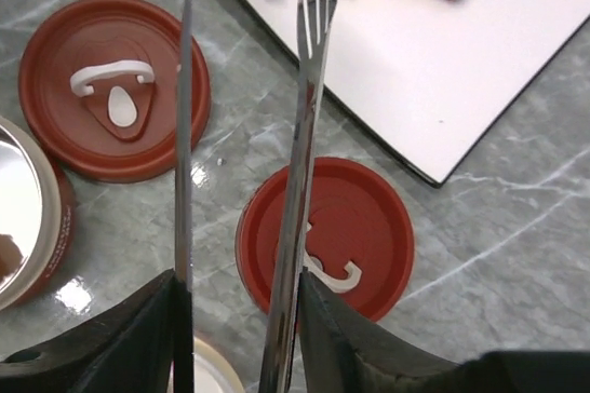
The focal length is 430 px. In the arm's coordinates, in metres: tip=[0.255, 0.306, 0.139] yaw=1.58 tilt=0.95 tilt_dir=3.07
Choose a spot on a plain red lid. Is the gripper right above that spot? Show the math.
Plain red lid: at (101, 30)
Spot straight below the gripper: (224, 271)
Offset right in the image ≈ -0.078 m
Offset up in the image ≈ 0.149 m
Image right, in the arm's axes = (cos(yaw), sin(yaw)) = (cos(1.58), sin(1.58)) = (-0.009, 1.000)
Image up, in the arm's axes = (-sin(yaw), cos(yaw)) = (-1.000, -0.009)
Move = offset right · image right + offset up · image up = -0.078 · (-0.009, 1.000) + 0.149 · (-1.000, -0.009) = (-0.148, -0.079) m
Target = tip + move = (0.255, 0.306) + (-0.148, -0.079) = (0.107, 0.227) m
Length of the move = √((-0.148)² + (-0.079)²) = 0.168 m
Lined up (within 0.02 m)? 0.168 ≥ 0.02, so no
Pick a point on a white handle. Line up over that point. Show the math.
White handle: at (91, 73)
Spot straight below the gripper: (224, 271)
Offset right in the image ≈ -0.073 m
Offset up in the image ≈ 0.107 m
Image right, in the arm's axes = (cos(yaw), sin(yaw)) = (cos(1.58), sin(1.58)) = (-0.009, 1.000)
Image up, in the arm's axes = (-sin(yaw), cos(yaw)) = (-1.000, -0.009)
Move = offset right · image right + offset up · image up = -0.073 · (-0.009, 1.000) + 0.107 · (-1.000, -0.009) = (-0.106, -0.074) m
Target = tip + move = (0.255, 0.306) + (-0.106, -0.074) = (0.149, 0.232) m
Length of the move = √((-0.106)² + (-0.074)²) = 0.129 m
Lined up before moving (within 0.02 m)? 0.129 ≥ 0.02, so no
